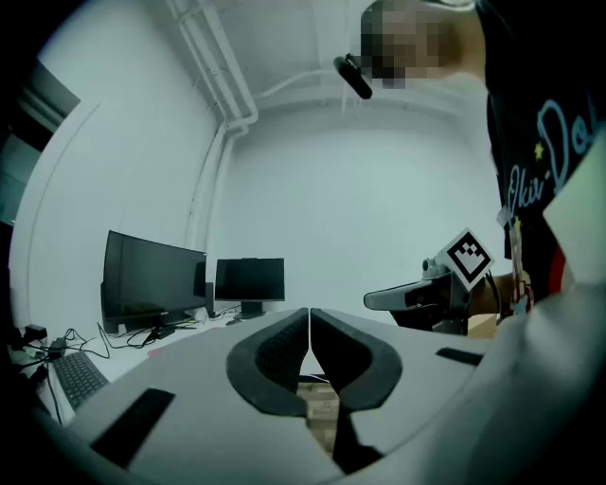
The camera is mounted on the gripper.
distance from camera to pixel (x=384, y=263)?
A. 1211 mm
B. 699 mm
A

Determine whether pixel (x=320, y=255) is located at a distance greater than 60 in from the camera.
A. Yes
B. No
B

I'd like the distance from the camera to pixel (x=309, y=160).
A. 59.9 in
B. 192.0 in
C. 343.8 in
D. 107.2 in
A

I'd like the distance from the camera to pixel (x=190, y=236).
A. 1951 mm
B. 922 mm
B

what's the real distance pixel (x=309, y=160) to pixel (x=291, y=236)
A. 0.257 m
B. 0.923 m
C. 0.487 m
B

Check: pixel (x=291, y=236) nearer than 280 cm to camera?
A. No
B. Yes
B

